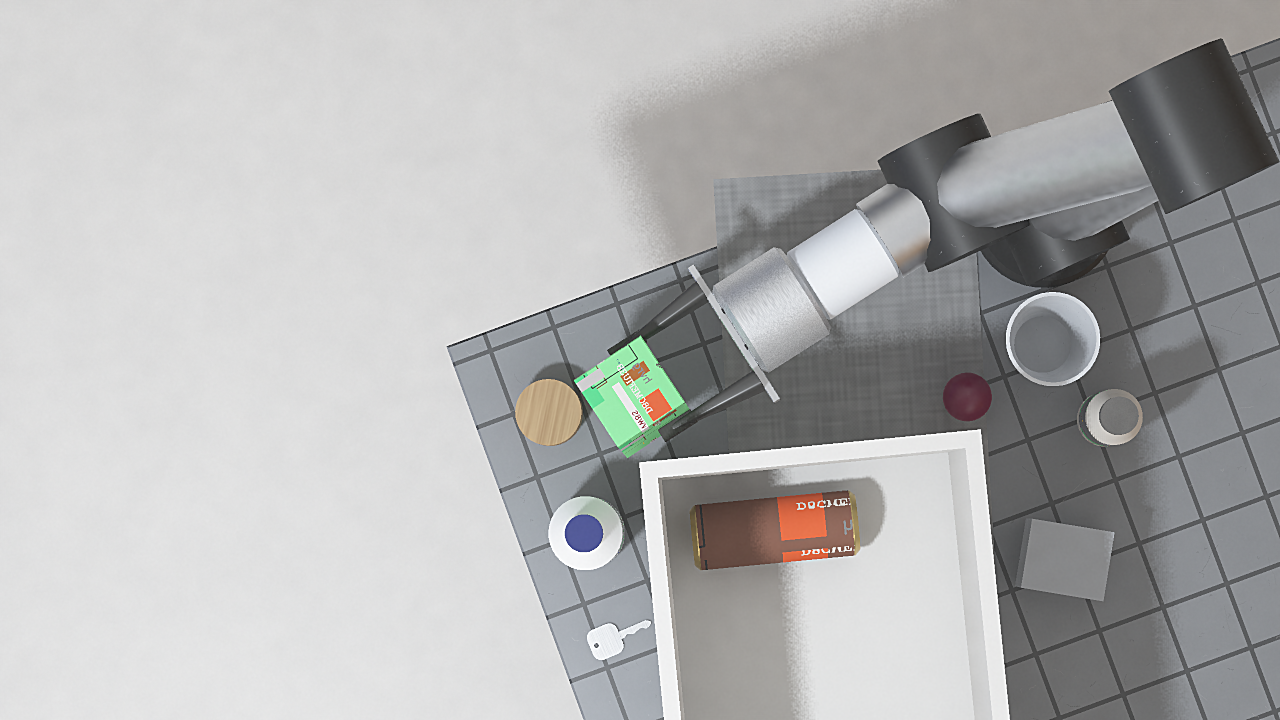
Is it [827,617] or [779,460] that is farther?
[827,617]

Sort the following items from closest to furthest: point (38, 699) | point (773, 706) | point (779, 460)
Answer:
point (779, 460) < point (773, 706) < point (38, 699)

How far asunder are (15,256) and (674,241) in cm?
64.6

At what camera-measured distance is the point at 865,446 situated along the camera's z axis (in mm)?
2879

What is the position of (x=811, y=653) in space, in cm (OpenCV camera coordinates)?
(14.0, 23.9, 309.0)

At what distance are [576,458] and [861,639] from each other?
0.902ft

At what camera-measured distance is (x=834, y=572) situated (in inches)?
121.73

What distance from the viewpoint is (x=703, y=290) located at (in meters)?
3.00

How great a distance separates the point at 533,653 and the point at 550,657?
0.02 meters

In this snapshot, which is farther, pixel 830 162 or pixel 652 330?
pixel 830 162

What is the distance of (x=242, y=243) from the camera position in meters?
3.72

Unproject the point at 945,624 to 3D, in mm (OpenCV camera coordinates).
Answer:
(248, 215, 3088)

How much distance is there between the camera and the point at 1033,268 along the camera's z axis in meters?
2.98

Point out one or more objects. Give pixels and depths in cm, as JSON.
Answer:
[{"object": "can", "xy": [775, 530], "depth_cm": 304.1}, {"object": "box", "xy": [631, 396], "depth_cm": 295.4}]

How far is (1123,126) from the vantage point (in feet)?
8.95

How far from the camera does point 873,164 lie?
3.71 m

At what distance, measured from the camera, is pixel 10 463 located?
371.6 cm

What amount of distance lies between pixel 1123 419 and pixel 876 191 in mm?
264
